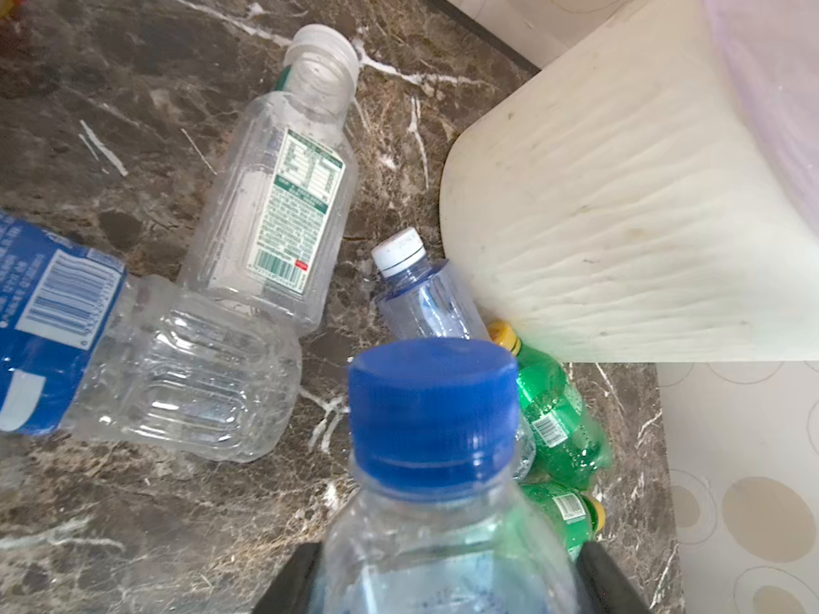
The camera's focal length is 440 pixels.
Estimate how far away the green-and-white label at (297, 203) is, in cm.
21.1
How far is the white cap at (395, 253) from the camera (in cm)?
26.7
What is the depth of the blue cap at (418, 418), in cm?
7.6
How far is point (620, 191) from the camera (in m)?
0.237
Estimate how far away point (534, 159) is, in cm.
27.8
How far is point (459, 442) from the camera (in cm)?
7.0
